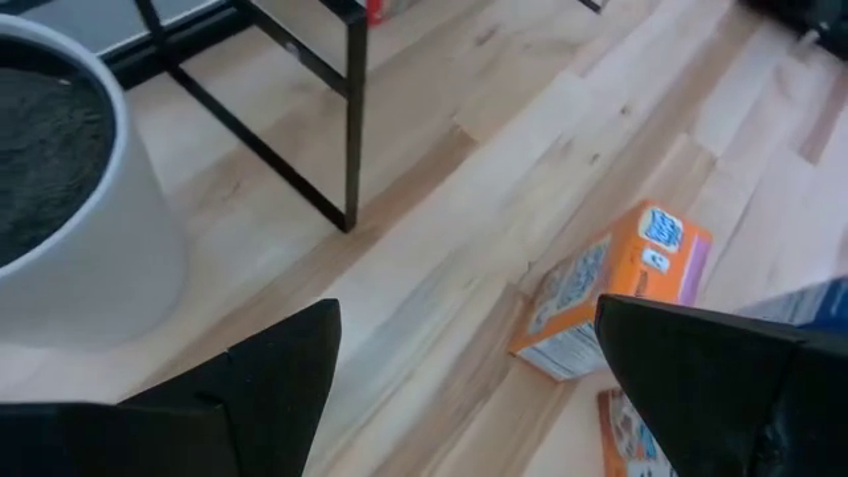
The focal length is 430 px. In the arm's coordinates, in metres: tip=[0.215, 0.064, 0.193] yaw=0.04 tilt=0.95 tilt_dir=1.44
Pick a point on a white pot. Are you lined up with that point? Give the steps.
White pot: at (93, 285)
Where the gripper would land if lowered straight down: (372, 437)
Error right in the picture ≈ -0.134 m
Error up in the picture ≈ 0.037 m
Picture right, in the arm's axes = (cos(yaw), sin(yaw)) = (cos(0.04), sin(0.04)) = (0.999, 0.040)
Picture up, in the arm's axes = (-sin(yaw), cos(yaw)) = (-0.040, 0.999)
Move = error right · picture right + error up · picture up = -0.134 · (0.999, 0.040) + 0.037 · (-0.040, 0.999) = (-0.135, 0.032) m
Target = tip + move = (0.215, 0.064) + (-0.135, 0.032) = (0.080, 0.096) m
Distance to move = √((-0.135)² + 0.032²) = 0.139 m
Lined up (within 0.02 m)? 0.139 ≥ 0.02, so no
